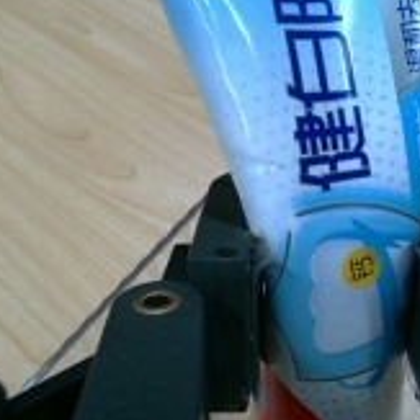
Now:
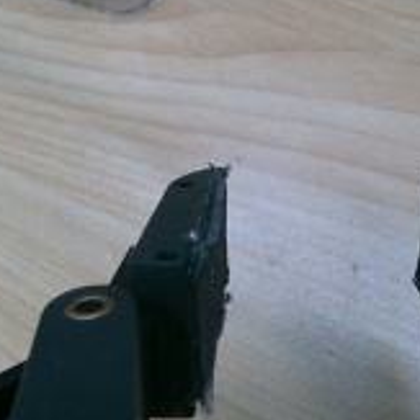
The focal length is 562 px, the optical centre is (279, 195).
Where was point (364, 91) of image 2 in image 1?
out of view
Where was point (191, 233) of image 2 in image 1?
on the gripper
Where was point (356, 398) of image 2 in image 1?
out of view
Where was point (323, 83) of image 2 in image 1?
out of view
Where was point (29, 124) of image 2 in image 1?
out of view
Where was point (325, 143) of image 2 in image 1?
out of view
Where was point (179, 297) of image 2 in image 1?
on the gripper
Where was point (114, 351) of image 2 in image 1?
on the gripper
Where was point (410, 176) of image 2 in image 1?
out of view
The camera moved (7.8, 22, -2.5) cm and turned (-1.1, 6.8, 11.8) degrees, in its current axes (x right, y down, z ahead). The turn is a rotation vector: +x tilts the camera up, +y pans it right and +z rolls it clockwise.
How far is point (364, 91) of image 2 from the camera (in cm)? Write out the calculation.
In image 1: out of view, so can't triangulate
Depth by eye ≈ 17.1 cm
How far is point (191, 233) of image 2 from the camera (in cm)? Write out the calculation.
In image 1: it moves with the camera, so can't triangulate
Depth by eye ≈ 8.1 cm
